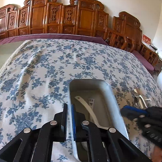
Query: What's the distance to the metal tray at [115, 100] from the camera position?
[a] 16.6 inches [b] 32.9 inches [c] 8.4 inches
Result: [c]
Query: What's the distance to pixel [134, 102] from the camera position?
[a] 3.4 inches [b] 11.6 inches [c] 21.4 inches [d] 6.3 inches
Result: [b]
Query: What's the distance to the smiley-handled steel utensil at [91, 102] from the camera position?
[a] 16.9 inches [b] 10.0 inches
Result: [b]
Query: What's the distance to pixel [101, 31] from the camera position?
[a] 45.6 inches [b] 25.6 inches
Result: [a]
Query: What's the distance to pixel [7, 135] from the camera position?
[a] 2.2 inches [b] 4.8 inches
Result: [b]
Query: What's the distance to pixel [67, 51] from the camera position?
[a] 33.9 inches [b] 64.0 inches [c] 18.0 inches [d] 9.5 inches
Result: [c]
